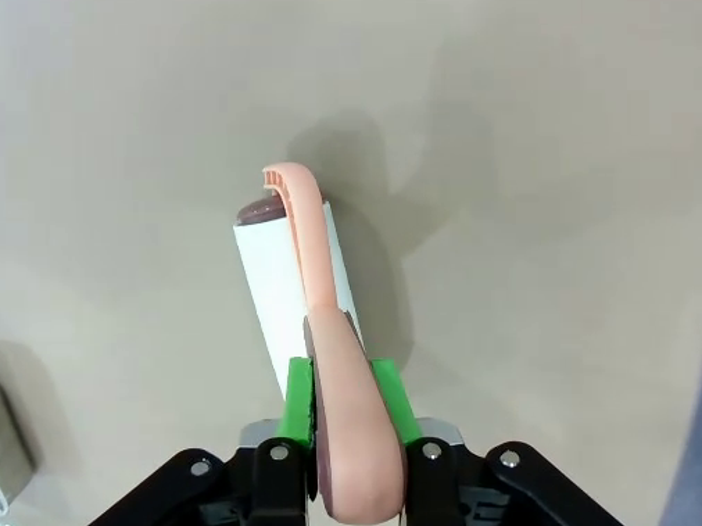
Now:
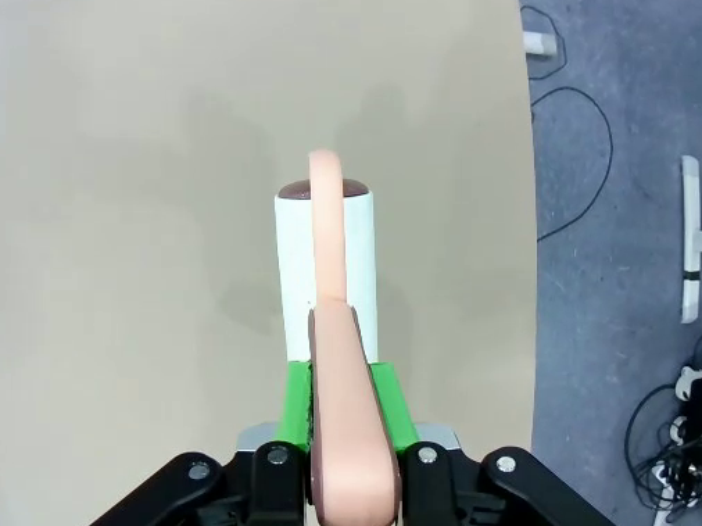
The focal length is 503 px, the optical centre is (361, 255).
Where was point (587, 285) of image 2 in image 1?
out of view
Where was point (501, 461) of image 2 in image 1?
on the gripper
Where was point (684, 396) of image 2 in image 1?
out of view
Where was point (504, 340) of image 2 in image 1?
[662, 359]
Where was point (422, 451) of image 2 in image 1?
on the gripper
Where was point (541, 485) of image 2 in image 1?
on the gripper
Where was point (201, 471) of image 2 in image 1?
on the gripper
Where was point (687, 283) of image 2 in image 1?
out of view
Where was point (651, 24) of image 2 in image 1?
out of view
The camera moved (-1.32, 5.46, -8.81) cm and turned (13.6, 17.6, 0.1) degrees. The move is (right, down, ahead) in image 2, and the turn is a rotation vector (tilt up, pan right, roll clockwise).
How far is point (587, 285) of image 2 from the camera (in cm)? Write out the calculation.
Same point in image 1: out of view, so can't triangulate
Depth ≈ 114.9 cm
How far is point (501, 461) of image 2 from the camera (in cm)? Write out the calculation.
Same point in image 1: it moves with the camera, so can't triangulate
Depth ≈ 10.1 cm
